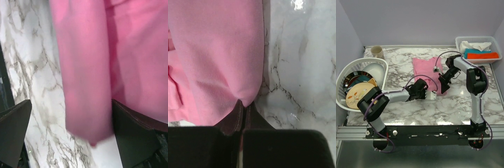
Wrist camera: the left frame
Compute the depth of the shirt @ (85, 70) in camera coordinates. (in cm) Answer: 13.1 centimeters.
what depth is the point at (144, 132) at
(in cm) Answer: 7.7 centimeters.
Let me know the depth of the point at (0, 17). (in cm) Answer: 28.5 centimeters.
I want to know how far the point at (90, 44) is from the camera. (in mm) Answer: 126 millimeters.
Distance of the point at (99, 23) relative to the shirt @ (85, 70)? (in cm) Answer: 4.4 centimeters.
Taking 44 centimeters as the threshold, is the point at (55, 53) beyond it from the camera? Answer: No.
